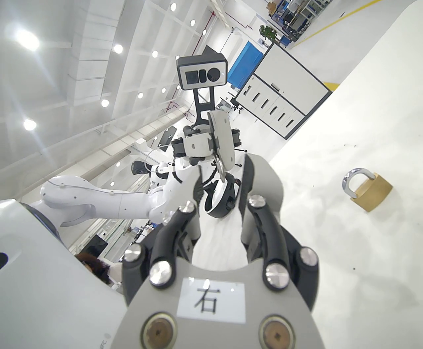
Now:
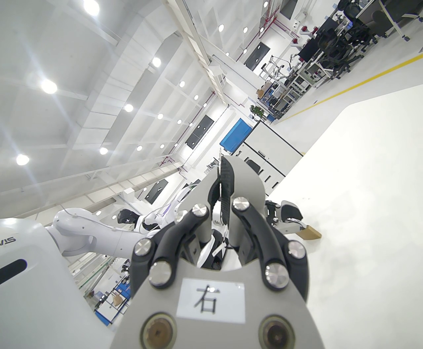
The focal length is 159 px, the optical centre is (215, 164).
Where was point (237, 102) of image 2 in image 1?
[243, 24]
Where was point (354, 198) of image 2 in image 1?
out of view
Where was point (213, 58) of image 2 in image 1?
out of view
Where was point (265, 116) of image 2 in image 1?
[278, 39]
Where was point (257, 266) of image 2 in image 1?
on the gripper
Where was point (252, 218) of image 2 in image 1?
on the gripper
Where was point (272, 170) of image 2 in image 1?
[287, 106]
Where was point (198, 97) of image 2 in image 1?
[195, 22]
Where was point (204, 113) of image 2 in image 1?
[205, 43]
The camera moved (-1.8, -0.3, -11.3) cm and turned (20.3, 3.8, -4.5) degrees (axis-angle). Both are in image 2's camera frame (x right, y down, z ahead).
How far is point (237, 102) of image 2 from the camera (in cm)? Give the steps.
Same point in image 1: (243, 24)
Lens distortion: too large to triangulate
Depth ≈ 684.3 cm
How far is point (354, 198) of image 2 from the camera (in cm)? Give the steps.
Same point in image 1: out of view, so can't triangulate
Depth ≈ 29.5 cm
